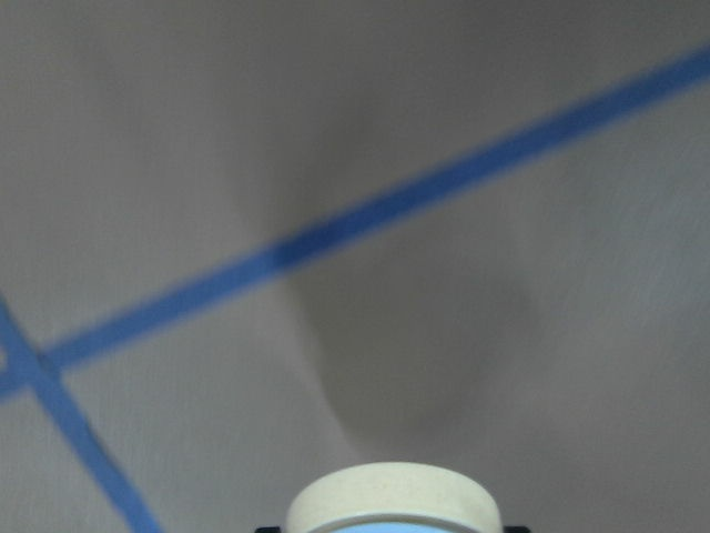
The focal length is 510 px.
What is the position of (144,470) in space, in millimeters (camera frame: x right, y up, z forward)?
(-79, -75, 192)

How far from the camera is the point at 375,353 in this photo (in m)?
0.190

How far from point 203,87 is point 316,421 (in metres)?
0.124

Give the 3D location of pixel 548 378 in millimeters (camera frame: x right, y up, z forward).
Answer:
(73, -41, 195)

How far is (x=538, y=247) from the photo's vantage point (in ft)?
0.596

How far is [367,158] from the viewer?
0.558 ft

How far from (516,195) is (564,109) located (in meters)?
0.032

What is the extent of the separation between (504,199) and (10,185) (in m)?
0.158

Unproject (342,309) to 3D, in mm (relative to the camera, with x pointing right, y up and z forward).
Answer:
(-5, -14, 184)

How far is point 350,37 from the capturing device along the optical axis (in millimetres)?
159

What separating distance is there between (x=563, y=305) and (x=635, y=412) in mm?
57

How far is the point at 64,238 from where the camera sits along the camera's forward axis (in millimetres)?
165

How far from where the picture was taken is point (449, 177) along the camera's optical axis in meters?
0.174

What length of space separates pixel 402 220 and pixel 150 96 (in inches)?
3.48

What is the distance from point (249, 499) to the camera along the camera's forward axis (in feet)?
0.664

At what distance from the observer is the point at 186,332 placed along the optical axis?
18.0 centimetres

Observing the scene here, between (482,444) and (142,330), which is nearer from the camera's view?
(142,330)

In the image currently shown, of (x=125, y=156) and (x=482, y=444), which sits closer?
(x=125, y=156)

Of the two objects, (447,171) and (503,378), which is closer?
(447,171)

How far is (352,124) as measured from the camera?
0.167 meters
